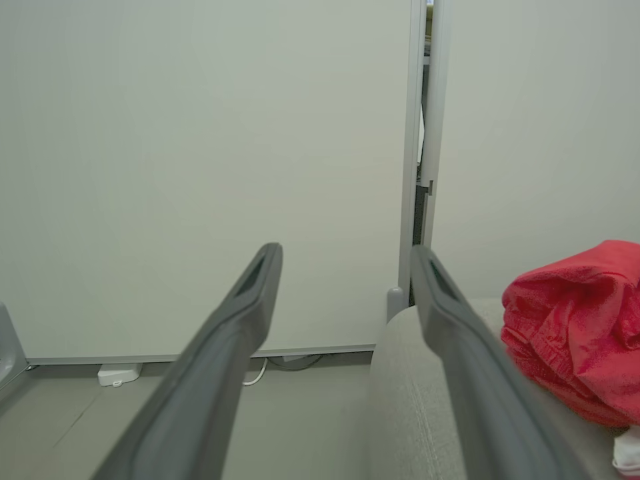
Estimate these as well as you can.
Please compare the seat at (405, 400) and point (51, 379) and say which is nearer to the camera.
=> Looks like the seat at (405, 400).
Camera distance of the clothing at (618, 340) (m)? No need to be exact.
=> It's 0.22 m away.
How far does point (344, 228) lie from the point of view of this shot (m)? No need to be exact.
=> I'd say 0.73 m.
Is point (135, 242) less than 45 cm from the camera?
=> No
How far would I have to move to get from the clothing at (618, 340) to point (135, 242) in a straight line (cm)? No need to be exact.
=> I get 83 cm.
